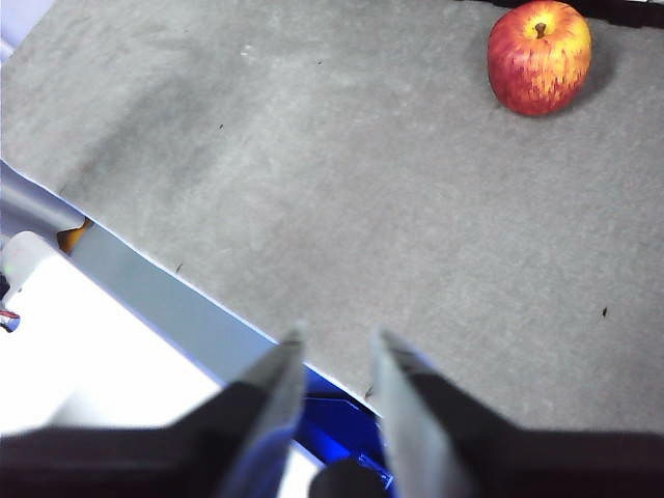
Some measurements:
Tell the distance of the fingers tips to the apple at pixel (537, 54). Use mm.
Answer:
271
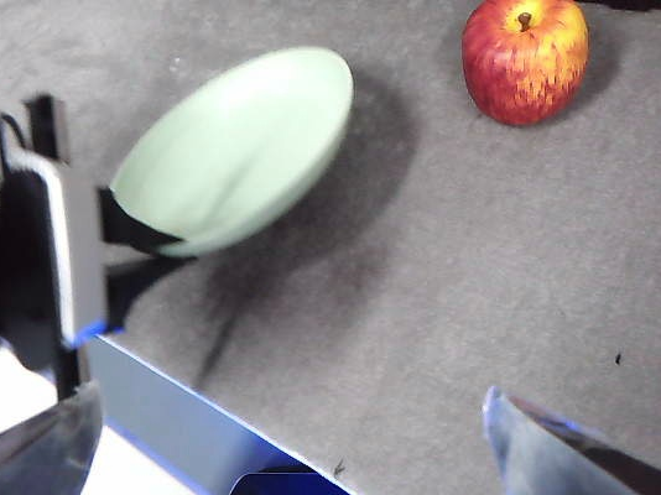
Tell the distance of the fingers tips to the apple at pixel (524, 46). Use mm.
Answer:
268
